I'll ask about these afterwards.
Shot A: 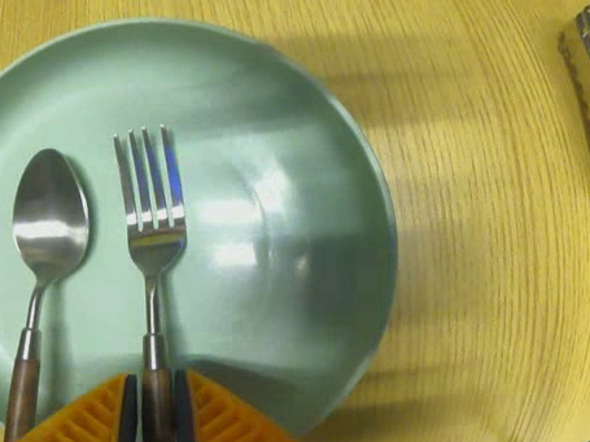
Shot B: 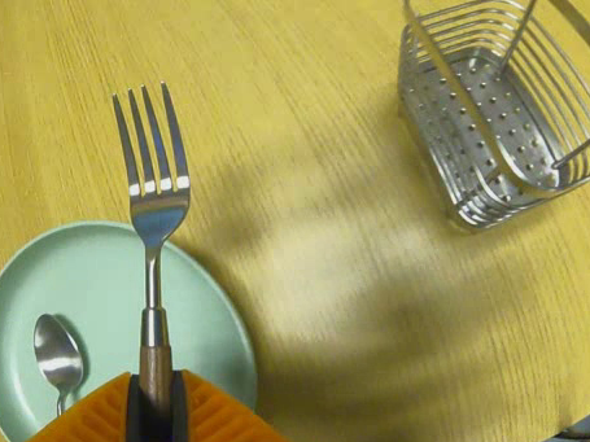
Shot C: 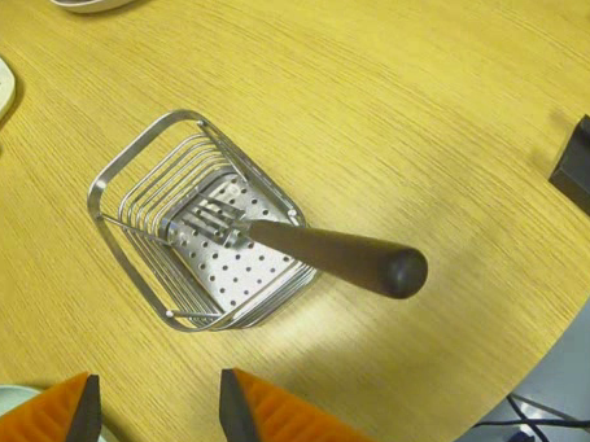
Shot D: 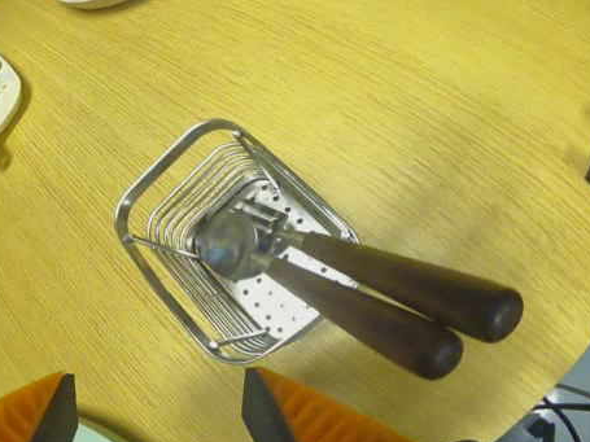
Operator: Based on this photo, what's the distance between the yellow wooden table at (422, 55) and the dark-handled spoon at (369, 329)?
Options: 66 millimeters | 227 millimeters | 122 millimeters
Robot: 227 millimeters
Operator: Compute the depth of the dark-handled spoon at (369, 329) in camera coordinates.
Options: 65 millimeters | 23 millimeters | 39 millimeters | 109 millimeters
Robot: 109 millimeters
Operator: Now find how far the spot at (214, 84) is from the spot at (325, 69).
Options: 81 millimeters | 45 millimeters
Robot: 81 millimeters
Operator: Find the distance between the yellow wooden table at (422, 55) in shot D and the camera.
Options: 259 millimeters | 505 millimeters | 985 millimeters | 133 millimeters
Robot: 259 millimeters
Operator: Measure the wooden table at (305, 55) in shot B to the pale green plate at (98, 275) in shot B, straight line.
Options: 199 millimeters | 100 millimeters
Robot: 199 millimeters
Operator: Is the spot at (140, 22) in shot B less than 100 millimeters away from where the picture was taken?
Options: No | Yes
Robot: No
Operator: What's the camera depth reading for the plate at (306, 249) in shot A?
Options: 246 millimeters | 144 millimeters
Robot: 144 millimeters
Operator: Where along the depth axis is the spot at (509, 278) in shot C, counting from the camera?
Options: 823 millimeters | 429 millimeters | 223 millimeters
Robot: 223 millimeters
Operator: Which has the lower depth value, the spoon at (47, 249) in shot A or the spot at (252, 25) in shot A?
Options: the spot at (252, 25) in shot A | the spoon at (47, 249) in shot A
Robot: the spoon at (47, 249) in shot A
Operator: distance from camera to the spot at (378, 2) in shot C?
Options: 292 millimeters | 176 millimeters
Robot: 292 millimeters
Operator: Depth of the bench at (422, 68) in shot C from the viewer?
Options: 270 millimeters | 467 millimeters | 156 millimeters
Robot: 270 millimeters
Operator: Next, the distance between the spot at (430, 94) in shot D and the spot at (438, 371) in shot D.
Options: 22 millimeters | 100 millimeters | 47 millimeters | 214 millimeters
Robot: 214 millimeters
